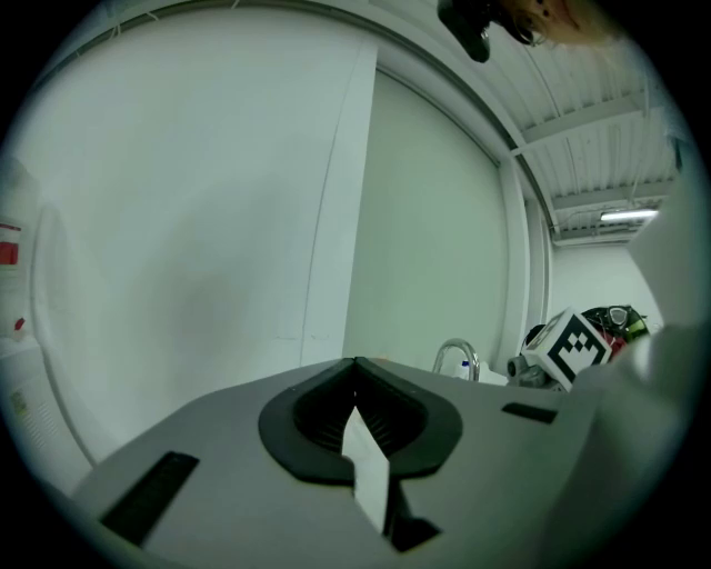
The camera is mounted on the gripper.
Measured from the camera, point <328, 305> is 0.350 metres away.
The camera sees point <466, 376> at a depth of 0.444 metres.
In the comparison between point <367, 253> and point <270, 292>, the closer to the camera is point <270, 292>.
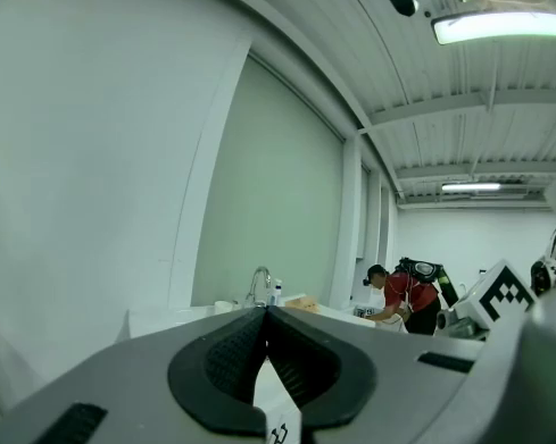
Measured from the camera, point <283, 245> is 1.199 metres away.
The camera sees point <297, 130> at a depth of 1.246 metres.
In the comparison between point <390, 133> and point <309, 200>, the closer to the camera is point <309, 200>.
